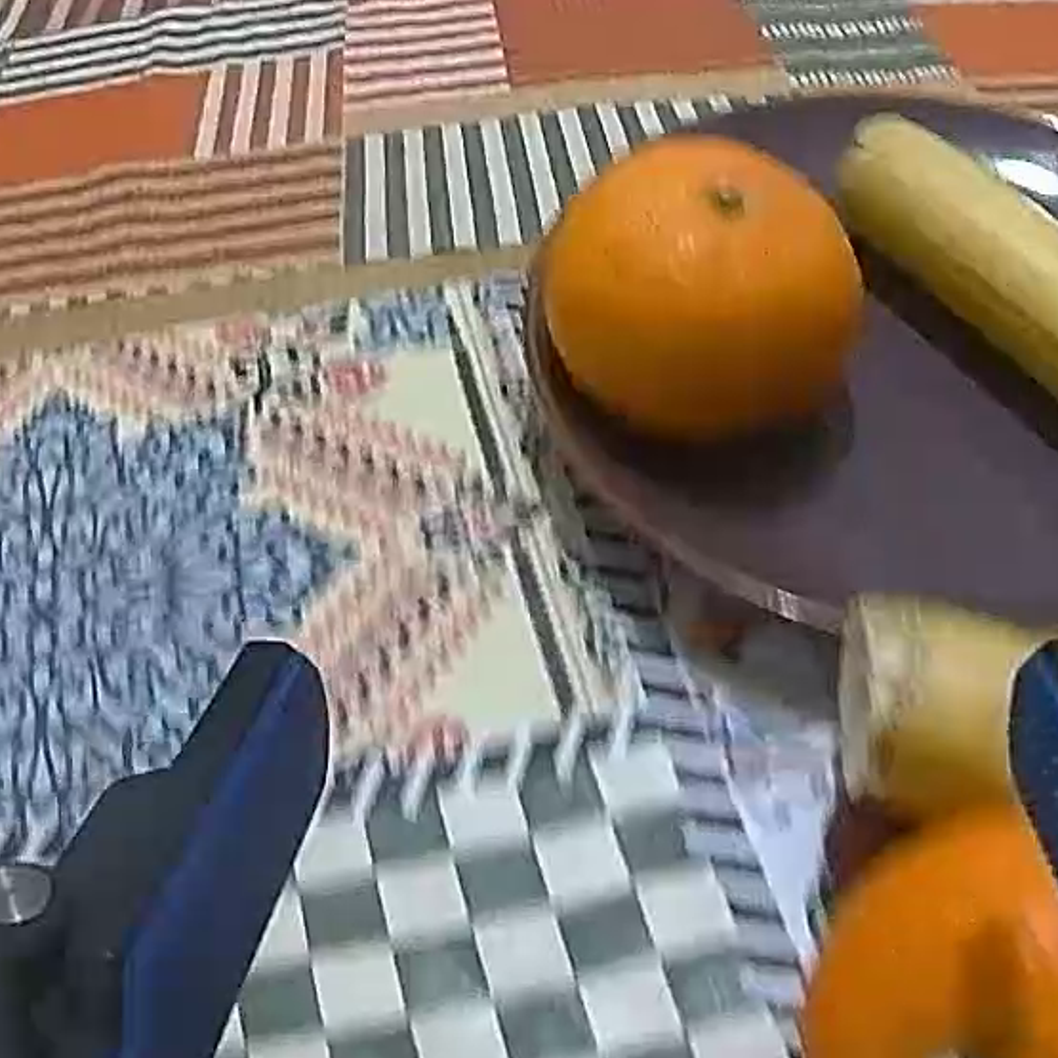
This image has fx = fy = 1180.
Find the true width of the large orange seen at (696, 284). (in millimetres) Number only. 65
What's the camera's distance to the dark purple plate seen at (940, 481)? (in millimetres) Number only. 257
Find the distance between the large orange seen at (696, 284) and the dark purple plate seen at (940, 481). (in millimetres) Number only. 74
